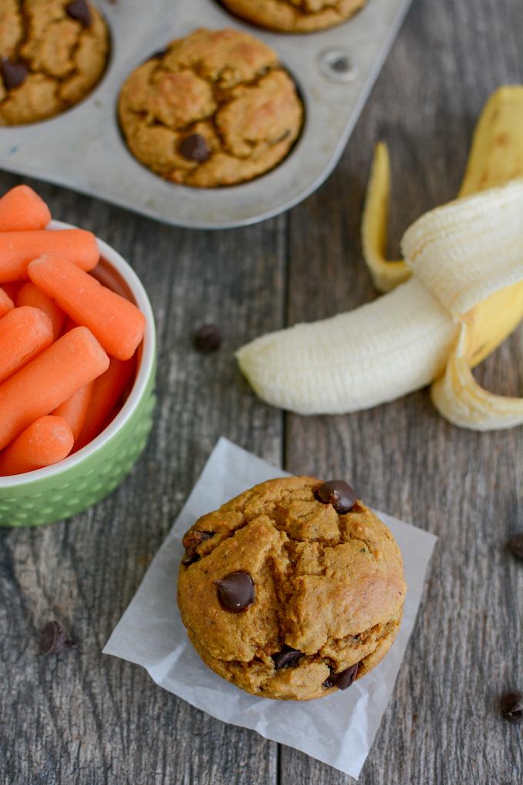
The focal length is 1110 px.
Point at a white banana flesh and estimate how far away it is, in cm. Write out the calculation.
Pixel: (354, 355)
Edge pixels: (250, 383), (455, 326)
Size in the image = √((455 − 250)² + (383 − 326)²) = 213 px
True size ≈ 7.6 cm
Depth = focal length × true size / size in the image = 1110 × 7.6 / 213 = 39.6 cm
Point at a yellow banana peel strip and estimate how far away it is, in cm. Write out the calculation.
Pixel: (378, 225)
Edge pixels: (378, 142), (384, 291)
Size in the image = √((384 − 378)² + (291 − 142)²) = 149 px
True size ≈ 5.8 cm
Depth = focal length × true size / size in the image = 1110 × 5.8 / 149 = 43.2 cm
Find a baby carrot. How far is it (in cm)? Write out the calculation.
Pixel: (90, 304)
Edge pixels: (35, 260), (137, 343)
Size in the image = √((137 − 35)² + (343 − 260)²) = 132 px
True size ≈ 4.1 cm
Depth = focal length × true size / size in the image = 1110 × 4.1 / 132 = 34.5 cm
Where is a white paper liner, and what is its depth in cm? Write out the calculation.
Pixel: (224, 701)
Edge pixels: (160, 550), (374, 732)
Size in the image = √((374 − 160)² + (732 − 550)²) = 281 px
True size ≈ 9.1 cm
Depth = focal length × true size / size in the image = 1110 × 9.1 / 281 = 35.9 cm
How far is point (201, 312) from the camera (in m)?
0.43
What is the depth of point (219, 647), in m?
0.34
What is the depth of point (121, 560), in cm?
38.6
